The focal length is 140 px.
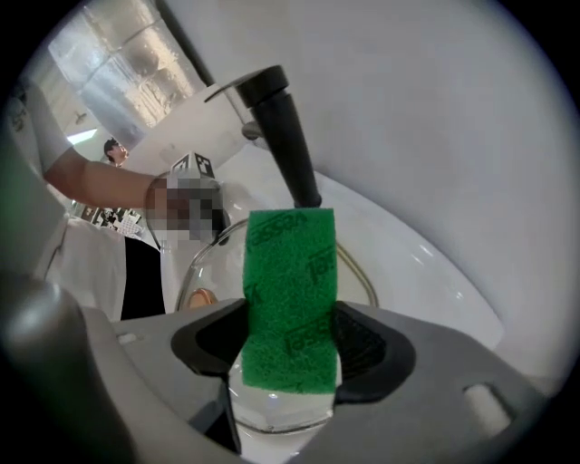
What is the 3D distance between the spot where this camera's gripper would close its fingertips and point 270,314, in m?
0.025

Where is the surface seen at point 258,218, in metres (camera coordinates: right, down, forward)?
(-0.024, -0.009, 0.097)

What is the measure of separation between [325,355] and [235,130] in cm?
56.8

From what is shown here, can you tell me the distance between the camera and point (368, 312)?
65mm

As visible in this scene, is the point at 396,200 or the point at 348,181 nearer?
the point at 396,200

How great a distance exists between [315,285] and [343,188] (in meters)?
0.167

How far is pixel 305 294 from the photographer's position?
0.276ft

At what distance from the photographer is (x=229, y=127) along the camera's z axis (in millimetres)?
366

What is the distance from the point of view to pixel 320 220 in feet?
0.311

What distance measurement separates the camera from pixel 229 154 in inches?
16.30

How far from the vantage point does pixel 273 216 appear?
9.7 cm

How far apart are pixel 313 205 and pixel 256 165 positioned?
8.26 inches

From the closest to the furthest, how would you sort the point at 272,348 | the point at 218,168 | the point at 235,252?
1. the point at 272,348
2. the point at 235,252
3. the point at 218,168

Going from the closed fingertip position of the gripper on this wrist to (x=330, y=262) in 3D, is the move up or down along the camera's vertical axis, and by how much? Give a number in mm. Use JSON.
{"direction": "up", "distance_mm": 32}

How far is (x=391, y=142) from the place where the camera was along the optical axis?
0.109 m

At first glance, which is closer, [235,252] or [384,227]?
[384,227]

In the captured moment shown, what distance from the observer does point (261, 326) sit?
3.17 inches

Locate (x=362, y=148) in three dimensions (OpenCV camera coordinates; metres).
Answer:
(0.088, -0.104, 0.144)

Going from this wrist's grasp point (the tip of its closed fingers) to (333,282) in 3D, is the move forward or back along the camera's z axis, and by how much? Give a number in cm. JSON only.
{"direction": "back", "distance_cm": 2.1}

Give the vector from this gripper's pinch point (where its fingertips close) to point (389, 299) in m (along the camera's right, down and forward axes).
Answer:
(0.115, 0.023, 0.015)

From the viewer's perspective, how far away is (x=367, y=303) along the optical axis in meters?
0.130

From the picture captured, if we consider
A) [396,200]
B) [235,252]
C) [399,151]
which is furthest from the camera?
[235,252]

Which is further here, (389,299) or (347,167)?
(347,167)

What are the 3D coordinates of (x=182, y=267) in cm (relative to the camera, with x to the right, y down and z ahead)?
(-23.7, 8.0, 24.4)

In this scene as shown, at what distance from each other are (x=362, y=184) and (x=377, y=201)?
33mm

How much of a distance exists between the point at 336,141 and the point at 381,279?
19.0 cm

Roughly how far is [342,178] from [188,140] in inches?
18.26
